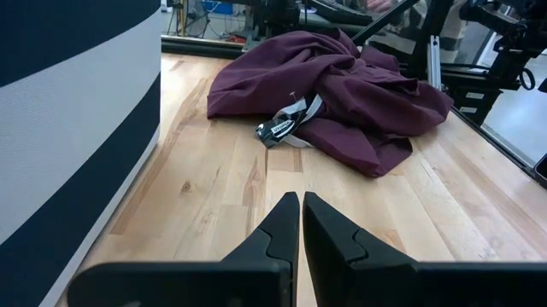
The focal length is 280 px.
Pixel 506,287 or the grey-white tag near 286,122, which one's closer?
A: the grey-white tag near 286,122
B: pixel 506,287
B
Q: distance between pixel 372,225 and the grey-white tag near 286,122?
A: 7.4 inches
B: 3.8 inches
A
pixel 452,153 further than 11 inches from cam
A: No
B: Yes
B
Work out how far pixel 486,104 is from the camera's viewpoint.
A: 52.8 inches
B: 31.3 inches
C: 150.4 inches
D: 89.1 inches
B
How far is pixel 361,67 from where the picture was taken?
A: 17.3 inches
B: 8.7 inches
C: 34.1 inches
A
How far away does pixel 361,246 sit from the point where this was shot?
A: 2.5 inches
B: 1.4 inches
A
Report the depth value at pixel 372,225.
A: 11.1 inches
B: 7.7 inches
A
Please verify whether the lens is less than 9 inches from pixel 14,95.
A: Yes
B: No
A
